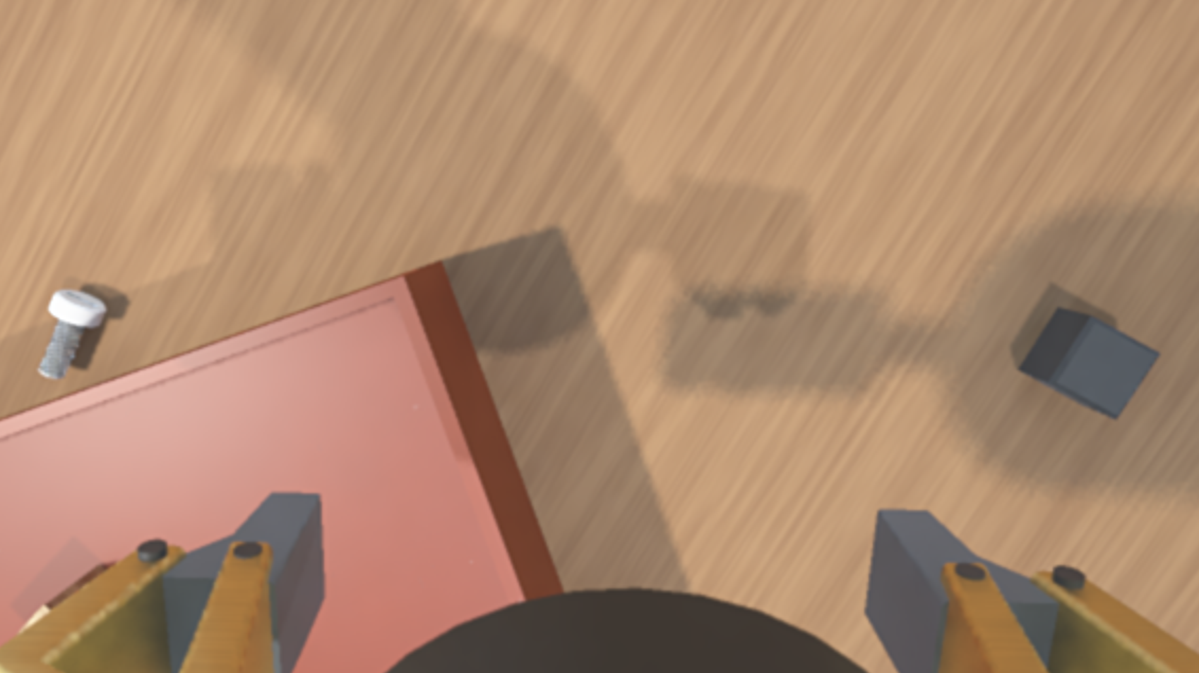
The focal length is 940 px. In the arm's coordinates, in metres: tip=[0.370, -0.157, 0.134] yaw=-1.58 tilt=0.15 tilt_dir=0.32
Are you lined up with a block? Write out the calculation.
Block: at (1089, 362)
Spot straight below the gripper: (595, 407)
Offset right in the picture ≈ 0.136 m
Offset up in the picture ≈ 0.023 m
Picture right, in the arm's axes = (cos(yaw), sin(yaw)) = (cos(-1.58), sin(-1.58)) = (-0.009, -1.000)
Picture up, in the arm's axes = (-sin(yaw), cos(yaw)) = (1.000, -0.009)
Move = offset right × picture right + offset up × picture up = 0.136 × (-0.009, -1.000) + 0.023 × (1.000, -0.009) = (0.022, -0.136) m
New position = tip + move = (0.370, -0.157) + (0.022, -0.136) = (0.392, -0.293) m
Distance to move = √(0.022² + (-0.136)²) = 0.138 m
Lined up (within 0.02 m)? 0.138 ≥ 0.02, so no
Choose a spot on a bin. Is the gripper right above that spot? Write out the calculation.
Bin: at (189, 487)
Spot straight below the gripper: (595, 407)
Offset right in the picture ≈ -0.130 m
Offset up in the picture ≈ -0.030 m
Picture right, in the arm's axes = (cos(yaw), sin(yaw)) = (cos(-1.58), sin(-1.58)) = (-0.009, -1.000)
Picture up, in the arm's axes = (-sin(yaw), cos(yaw)) = (1.000, -0.009)
Move = offset right × picture right + offset up × picture up = -0.130 × (-0.009, -1.000) + (-0.030) × (1.000, -0.009) = (-0.029, 0.130) m
New position = tip + move = (0.370, -0.157) + (-0.029, 0.130) = (0.341, -0.027) m
Distance to move = √((-0.029)² + 0.130²) = 0.133 m
Lined up (within 0.02 m)? 0.133 ≥ 0.02, so no
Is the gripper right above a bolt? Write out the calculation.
Bolt: at (68, 329)
Spot straight below the gripper: (595, 407)
Offset right in the picture ≈ -0.164 m
Offset up in the picture ≈ 0.021 m
Picture right, in the arm's axes = (cos(yaw), sin(yaw)) = (cos(-1.58), sin(-1.58)) = (-0.009, -1.000)
Picture up, in the arm's axes = (-sin(yaw), cos(yaw)) = (1.000, -0.009)
Move = offset right × picture right + offset up × picture up = -0.164 × (-0.009, -1.000) + 0.021 × (1.000, -0.009) = (0.022, 0.164) m
New position = tip + move = (0.370, -0.157) + (0.022, 0.164) = (0.392, 0.007) m
Distance to move = √(0.022² + 0.164²) = 0.165 m
Lined up (within 0.02 m)? 0.165 ≥ 0.02, so no
